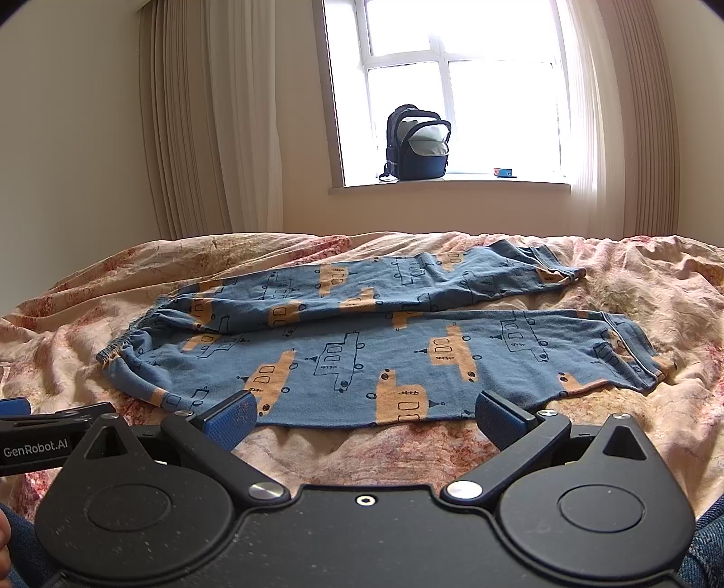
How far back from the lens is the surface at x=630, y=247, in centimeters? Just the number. 43.7
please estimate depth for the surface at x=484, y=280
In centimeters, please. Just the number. 41.3
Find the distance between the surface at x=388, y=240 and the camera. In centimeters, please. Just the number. 60.2
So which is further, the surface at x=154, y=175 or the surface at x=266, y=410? surface at x=154, y=175
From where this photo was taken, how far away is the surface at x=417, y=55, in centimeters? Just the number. 189.6
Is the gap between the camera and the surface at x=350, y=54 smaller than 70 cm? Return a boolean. False
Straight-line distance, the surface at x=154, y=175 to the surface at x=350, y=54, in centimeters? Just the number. 153.1
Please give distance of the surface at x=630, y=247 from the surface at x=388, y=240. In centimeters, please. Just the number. 43.9
